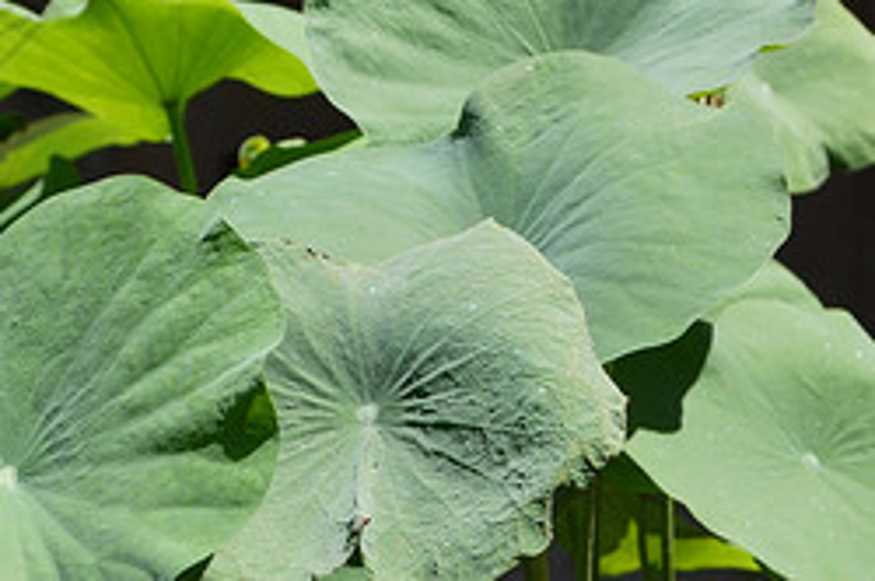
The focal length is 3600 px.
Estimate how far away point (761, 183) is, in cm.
201.9
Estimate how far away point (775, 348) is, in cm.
217.8
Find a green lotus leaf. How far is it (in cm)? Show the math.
Location: (558, 187)
Endpoints: (222, 187), (789, 201)
Size in the image = √((789 − 222)² + (201 − 187)²) = 567 px
Real size ≈ 32.3 cm
Depth = focal length × real size / size in the image = 3600 × 32.3 / 567 = 205.1 cm
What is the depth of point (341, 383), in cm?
191.4
